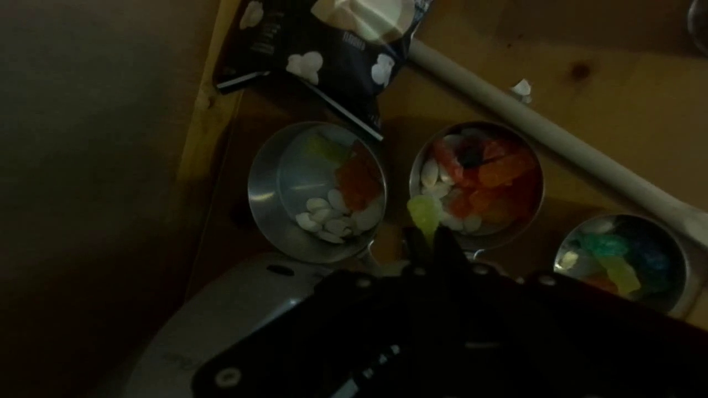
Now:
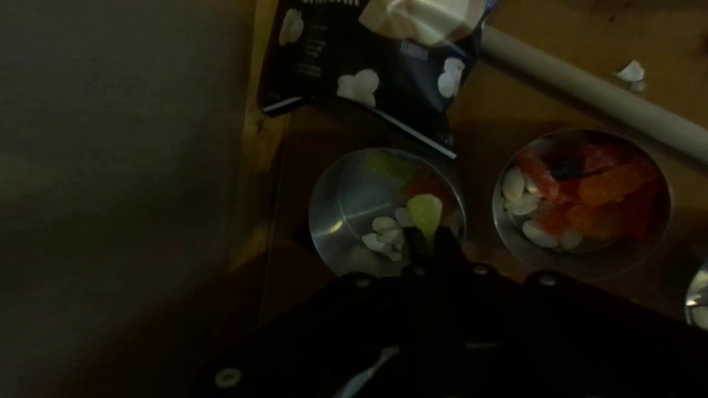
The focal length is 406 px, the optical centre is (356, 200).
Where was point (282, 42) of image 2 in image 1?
[242, 26]
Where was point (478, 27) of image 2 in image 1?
[407, 35]
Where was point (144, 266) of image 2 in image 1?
[80, 205]
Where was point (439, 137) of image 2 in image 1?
[369, 118]
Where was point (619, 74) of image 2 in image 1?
[513, 88]
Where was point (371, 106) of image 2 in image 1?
[314, 83]
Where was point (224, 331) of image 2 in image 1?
[147, 303]
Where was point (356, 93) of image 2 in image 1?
[302, 70]
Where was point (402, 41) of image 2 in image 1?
[345, 31]
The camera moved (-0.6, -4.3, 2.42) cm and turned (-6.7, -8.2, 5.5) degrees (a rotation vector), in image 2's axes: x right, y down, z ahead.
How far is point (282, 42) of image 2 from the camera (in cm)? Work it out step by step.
In image 1: (242, 26)
Lens distortion: small
Without the rotation = (242, 26) rotated by (6.7, 8.2, -5.5) degrees = (279, -17)
Shift in y = -17 − 42 = -59 px
Pixels from centre = -17 − 200 = -217 px
Depth = (focal length × move down − pixels from centre × move ahead) / shift = (406 × (-4.3) − (-217) × 2.42) / (-59) = (-1745.8 − (-525.14)) / (-59) = -1220.66 / (-59) = 20.7 cm
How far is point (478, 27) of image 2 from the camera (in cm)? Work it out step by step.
In image 1: (407, 35)
Lens distortion: small
Without the rotation = (407, 35) rotated by (6.7, 8.2, -5.5) degrees = (452, -36)
Shift in y = -36 − 27 = -63 px
Pixels from centre = -36 − 200 = -236 px
Depth = (focal length × move down − pixels from centre × move ahead) / shift = (406 × (-4.3) − (-236) × 2.42) / (-63) = (-1745.8 − (-571.12)) / (-63) = -1174.68 / (-63) = 18.6 cm
